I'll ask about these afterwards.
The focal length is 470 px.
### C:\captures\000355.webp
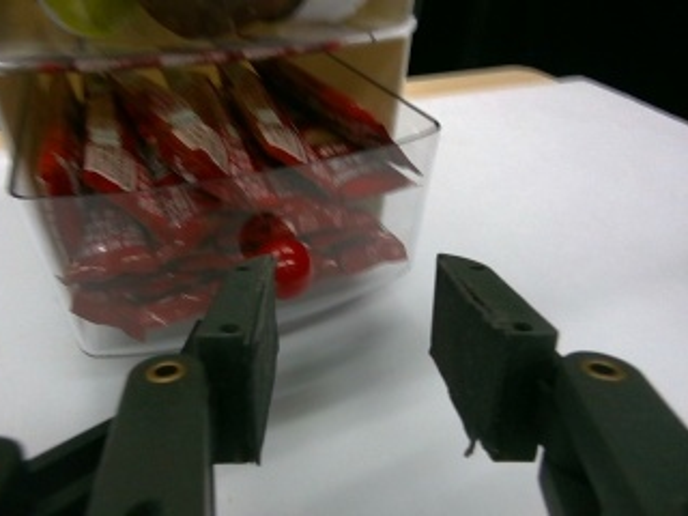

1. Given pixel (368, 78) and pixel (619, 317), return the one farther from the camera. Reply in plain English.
Pixel (619, 317) is further.
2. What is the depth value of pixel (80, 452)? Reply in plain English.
Roughly 6.0cm.
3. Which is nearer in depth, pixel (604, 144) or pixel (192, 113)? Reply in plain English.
Closer: pixel (192, 113)
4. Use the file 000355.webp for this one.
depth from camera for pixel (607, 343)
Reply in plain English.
Roughly 19.5cm.
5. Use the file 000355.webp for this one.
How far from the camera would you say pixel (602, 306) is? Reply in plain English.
Pixel (602, 306) sits about 21.2cm away.
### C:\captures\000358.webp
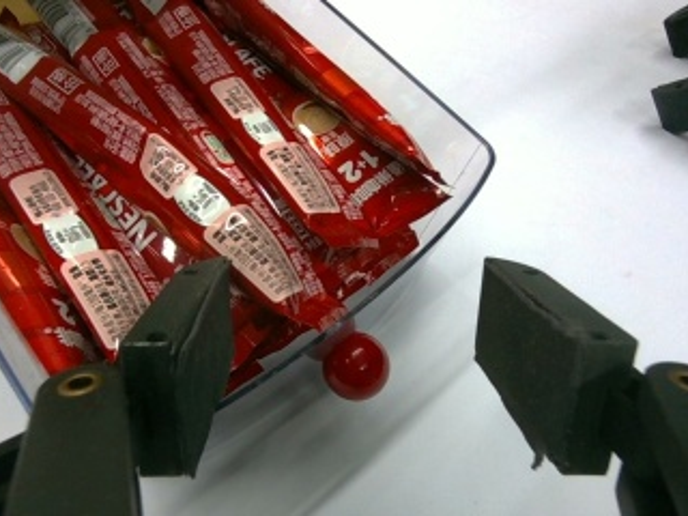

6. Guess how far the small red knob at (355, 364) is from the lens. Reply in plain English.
Around 11.6cm.
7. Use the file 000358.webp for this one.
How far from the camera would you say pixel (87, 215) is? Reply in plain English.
Estimated at 11.0cm.
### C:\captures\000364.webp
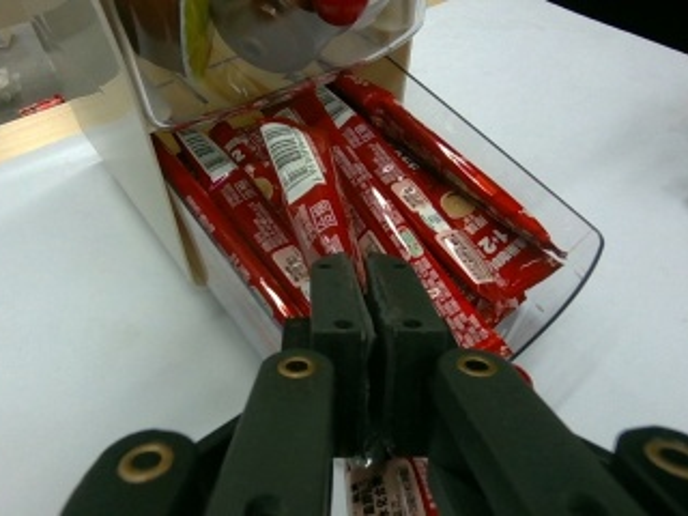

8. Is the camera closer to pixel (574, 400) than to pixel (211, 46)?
No.
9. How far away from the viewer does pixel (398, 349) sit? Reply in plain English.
That's 7.7cm.
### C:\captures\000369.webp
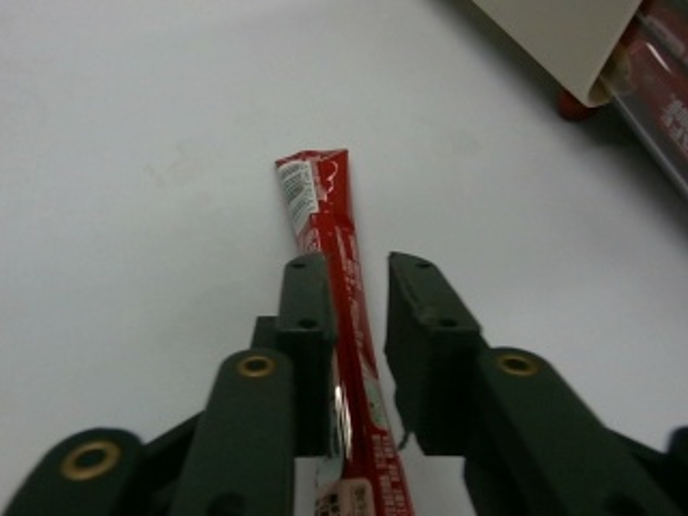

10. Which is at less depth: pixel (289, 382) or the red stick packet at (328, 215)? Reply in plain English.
Looks like pixel (289, 382).
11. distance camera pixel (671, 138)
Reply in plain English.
It's roughly 15.1cm from the lens.
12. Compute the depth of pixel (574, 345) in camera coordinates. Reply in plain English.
13.5cm, roughly.
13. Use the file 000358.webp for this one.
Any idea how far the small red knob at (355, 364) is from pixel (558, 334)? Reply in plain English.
roughly 5.4cm
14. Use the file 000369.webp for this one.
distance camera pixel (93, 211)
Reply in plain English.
Somewhere near 15.0cm.
